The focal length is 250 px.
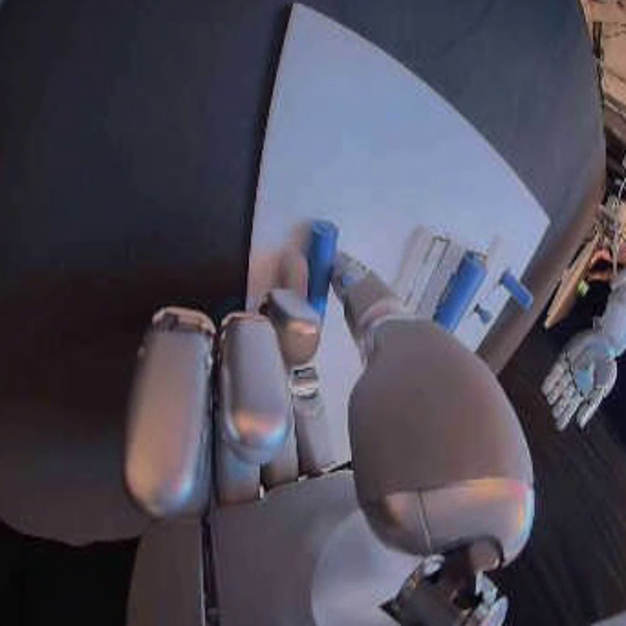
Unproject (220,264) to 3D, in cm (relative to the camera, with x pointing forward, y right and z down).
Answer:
(11.3, -4.4, -1.9)

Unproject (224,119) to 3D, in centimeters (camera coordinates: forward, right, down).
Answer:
(8.2, -3.5, -5.9)

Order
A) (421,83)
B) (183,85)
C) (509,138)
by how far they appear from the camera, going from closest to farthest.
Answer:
(183,85), (421,83), (509,138)

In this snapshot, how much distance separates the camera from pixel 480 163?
0.140 metres

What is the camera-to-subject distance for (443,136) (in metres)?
0.119

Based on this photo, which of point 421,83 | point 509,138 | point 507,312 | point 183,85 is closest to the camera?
point 183,85

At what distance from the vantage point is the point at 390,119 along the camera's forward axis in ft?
0.344

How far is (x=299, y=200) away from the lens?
11.3 centimetres

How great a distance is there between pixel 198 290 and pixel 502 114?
0.218 m

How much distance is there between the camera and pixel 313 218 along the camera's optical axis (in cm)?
12.1

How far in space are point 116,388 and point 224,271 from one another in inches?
3.66

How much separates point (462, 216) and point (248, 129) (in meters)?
0.158

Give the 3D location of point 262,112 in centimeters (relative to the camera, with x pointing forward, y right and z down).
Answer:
(8.6, -2.1, -6.4)

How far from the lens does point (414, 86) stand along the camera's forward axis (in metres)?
0.098

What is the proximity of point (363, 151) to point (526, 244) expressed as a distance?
27.1cm

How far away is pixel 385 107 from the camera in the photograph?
10.0 centimetres

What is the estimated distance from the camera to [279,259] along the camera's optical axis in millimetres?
126

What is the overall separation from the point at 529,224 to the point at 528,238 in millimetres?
23

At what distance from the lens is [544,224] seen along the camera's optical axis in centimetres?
23.1

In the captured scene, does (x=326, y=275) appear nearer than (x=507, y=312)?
Yes

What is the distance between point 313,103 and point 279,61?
2.0cm

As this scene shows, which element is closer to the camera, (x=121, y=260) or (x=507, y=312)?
(x=121, y=260)

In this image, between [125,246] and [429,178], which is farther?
[429,178]
